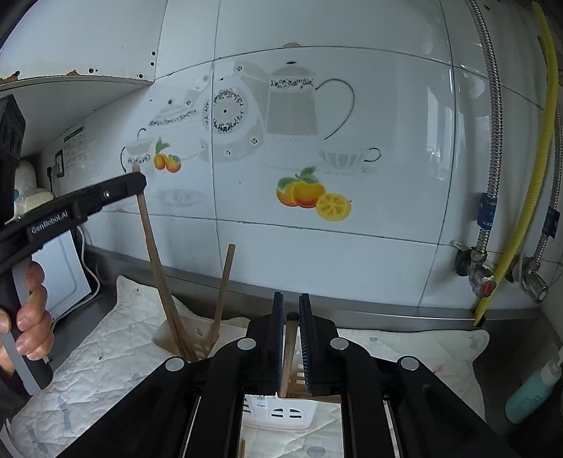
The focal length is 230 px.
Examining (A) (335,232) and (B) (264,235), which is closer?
(A) (335,232)

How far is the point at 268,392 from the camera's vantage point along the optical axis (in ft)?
0.212

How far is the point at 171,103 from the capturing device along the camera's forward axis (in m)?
0.303

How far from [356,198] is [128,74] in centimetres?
39.3

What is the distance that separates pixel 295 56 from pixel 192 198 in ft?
0.856

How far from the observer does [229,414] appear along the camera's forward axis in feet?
0.144

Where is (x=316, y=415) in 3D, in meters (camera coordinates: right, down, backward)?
(0.048, 0.261, -0.244)

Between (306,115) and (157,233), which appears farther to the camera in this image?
(157,233)

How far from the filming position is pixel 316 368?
0.222ft

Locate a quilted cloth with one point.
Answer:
(101, 361)

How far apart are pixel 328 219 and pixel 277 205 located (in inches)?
2.84

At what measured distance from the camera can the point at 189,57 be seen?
0.267 metres

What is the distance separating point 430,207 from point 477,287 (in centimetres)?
12.2

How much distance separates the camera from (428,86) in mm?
203

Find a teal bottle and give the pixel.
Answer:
(532, 388)

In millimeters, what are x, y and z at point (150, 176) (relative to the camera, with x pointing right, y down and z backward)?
(-234, -97, -361)

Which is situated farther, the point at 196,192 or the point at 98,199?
the point at 196,192

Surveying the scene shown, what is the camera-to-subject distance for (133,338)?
0.359 meters

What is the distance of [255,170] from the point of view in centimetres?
30.7
